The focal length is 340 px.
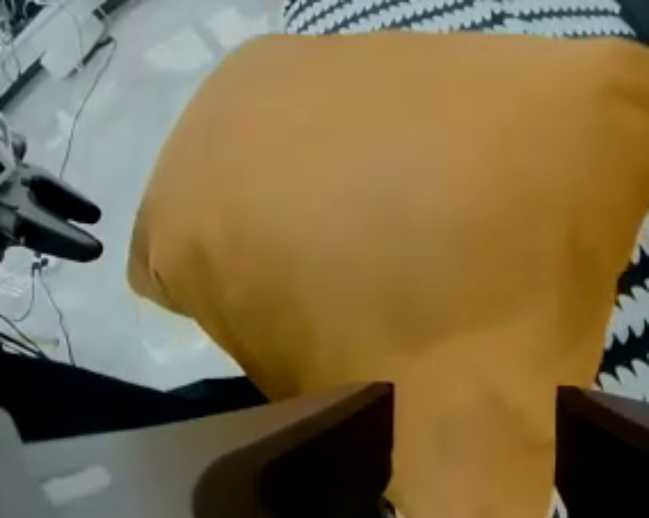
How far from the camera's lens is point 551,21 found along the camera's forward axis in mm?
341

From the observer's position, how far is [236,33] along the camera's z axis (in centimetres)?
146.9

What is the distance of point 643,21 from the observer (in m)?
0.269

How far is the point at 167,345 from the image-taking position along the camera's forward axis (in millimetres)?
1153

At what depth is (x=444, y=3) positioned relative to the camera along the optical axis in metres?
0.418

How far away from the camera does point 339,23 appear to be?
49.0cm

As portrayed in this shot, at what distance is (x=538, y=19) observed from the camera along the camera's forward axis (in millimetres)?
350

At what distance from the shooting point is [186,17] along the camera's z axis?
171.3cm

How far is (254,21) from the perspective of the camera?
1.448 metres
